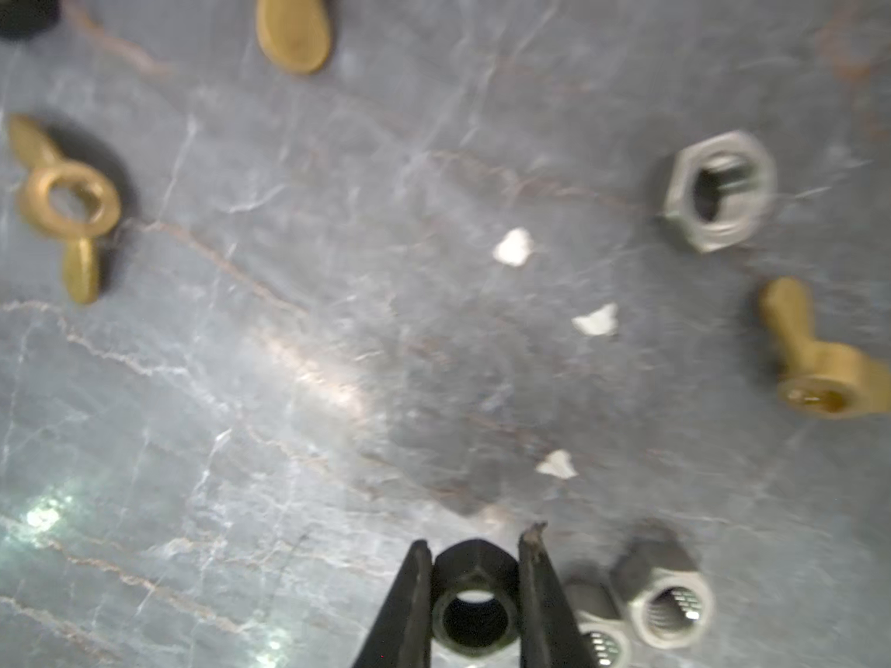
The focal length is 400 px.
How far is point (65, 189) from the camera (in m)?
0.09
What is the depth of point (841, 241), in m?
0.11
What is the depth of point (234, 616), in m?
0.12
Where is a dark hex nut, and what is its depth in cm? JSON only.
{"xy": [476, 604], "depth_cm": 9.4}
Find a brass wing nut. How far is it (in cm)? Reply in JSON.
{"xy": [56, 171], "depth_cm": 8.4}
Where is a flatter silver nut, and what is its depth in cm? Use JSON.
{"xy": [721, 191], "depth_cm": 10.1}
